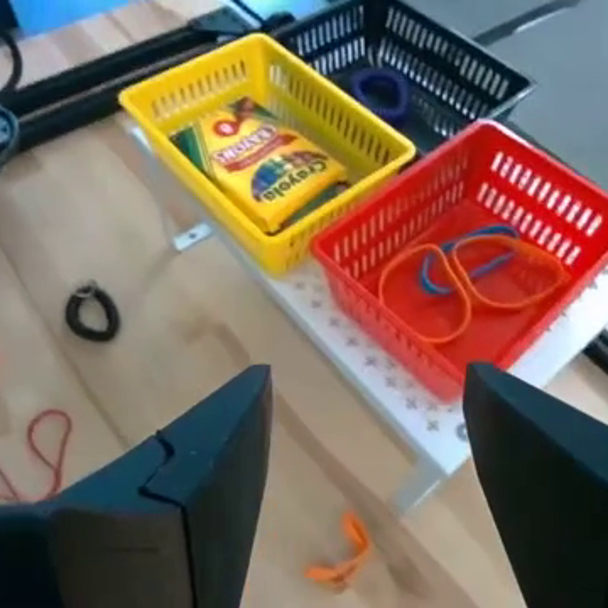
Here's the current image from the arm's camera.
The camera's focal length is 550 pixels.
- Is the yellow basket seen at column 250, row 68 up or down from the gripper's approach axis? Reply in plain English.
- For pointing at the yellow basket seen at column 250, row 68, the required vertical shift in the tool frame is up.
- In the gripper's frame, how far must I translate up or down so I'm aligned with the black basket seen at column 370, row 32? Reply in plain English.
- For the arm to point straight at the black basket seen at column 370, row 32, its up/down shift in gripper coordinates is 10 centimeters up.
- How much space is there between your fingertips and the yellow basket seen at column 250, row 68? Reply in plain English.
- The Euclidean distance from the gripper fingertips to the yellow basket seen at column 250, row 68 is 33 centimeters.
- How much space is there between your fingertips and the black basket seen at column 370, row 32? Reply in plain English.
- The Euclidean distance from the gripper fingertips to the black basket seen at column 370, row 32 is 40 centimeters.
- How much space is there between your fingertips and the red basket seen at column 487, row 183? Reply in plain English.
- The Euclidean distance from the gripper fingertips to the red basket seen at column 487, row 183 is 28 centimeters.
